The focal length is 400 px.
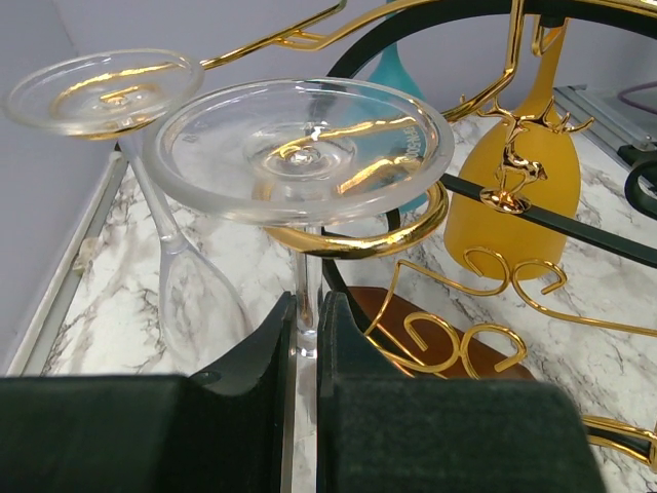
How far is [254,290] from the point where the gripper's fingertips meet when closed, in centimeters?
28.3

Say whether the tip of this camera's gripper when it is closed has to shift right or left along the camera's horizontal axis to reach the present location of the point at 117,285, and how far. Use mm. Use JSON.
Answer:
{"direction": "left", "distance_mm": 226}

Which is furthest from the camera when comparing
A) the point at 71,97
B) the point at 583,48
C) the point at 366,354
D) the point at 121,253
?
the point at 583,48

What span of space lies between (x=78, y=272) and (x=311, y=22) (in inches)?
15.18

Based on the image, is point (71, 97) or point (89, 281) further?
point (89, 281)

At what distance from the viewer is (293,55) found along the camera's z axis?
618 millimetres

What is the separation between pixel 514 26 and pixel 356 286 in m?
0.303

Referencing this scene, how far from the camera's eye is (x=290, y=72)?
634 mm

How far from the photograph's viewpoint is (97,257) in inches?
18.38

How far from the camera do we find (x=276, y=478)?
0.286ft

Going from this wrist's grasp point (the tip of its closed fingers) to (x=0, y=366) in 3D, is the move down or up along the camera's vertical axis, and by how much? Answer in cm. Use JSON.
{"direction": "down", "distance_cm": 8.6}

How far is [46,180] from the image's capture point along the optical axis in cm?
47.2

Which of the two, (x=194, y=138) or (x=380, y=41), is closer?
(x=194, y=138)

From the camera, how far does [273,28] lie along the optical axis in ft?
1.937

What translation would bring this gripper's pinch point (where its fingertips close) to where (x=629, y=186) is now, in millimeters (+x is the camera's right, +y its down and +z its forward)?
(124, -44, 7)

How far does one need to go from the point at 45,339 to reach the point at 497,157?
1.417 ft

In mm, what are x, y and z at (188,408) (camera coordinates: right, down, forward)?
(-15, 17, 42)

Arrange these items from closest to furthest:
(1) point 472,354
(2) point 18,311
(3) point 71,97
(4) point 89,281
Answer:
(3) point 71,97 → (1) point 472,354 → (2) point 18,311 → (4) point 89,281

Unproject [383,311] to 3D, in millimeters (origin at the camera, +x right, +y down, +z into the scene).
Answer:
(47, 55, 372)

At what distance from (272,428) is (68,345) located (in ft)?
1.278

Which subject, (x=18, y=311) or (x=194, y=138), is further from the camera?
(x=18, y=311)

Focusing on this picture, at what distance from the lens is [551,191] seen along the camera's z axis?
203mm

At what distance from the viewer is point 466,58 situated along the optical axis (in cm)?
65.2

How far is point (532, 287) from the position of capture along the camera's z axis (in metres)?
0.409

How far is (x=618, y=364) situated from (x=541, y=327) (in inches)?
2.58

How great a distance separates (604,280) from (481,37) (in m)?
0.434

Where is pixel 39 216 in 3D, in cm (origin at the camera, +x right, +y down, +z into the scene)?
(-33.1, -4.0, 45.1)
